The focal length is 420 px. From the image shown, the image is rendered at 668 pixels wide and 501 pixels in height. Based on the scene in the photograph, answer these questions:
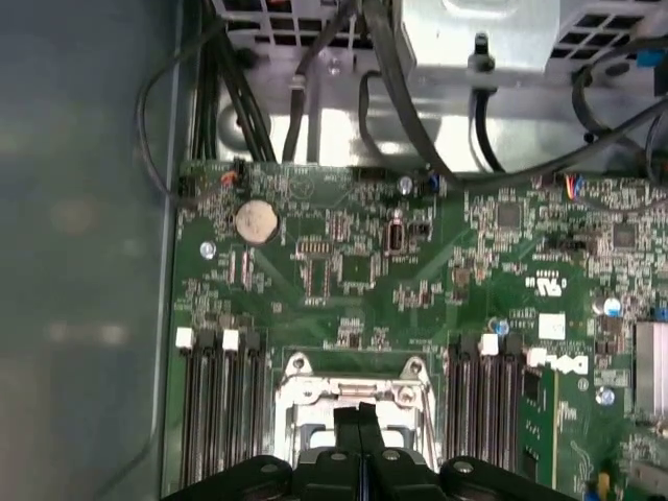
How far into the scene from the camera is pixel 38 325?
0.366 feet

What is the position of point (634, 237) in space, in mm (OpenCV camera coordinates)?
(150, -9, 203)

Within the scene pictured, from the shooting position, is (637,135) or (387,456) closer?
(387,456)

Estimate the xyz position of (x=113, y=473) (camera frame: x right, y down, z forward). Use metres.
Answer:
(-0.082, 0.082, 0.154)

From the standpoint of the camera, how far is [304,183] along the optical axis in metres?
0.203

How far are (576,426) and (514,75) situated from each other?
167 mm

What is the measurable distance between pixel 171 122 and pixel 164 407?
136 millimetres

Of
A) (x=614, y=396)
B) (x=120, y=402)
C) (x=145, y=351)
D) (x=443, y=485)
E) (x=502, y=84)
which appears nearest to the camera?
(x=443, y=485)

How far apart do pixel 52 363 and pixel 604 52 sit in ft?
0.883

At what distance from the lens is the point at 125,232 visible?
0.522ft

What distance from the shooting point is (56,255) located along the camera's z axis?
0.391ft

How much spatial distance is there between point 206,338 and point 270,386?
0.040m

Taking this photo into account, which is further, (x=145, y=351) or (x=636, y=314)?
(x=636, y=314)

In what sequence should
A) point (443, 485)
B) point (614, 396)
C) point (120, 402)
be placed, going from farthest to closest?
point (614, 396) > point (120, 402) > point (443, 485)

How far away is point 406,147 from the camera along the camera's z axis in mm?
217

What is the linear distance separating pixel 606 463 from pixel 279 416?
0.159m

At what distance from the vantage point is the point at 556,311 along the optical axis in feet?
0.659

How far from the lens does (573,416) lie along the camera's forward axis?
19.8 centimetres

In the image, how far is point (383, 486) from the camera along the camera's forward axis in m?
0.095

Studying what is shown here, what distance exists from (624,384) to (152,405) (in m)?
0.225

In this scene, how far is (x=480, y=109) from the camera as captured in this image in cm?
21.1

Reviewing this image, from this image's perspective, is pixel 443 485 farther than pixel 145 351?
No

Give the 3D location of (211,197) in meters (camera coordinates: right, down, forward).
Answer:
(-0.059, -0.028, 0.203)
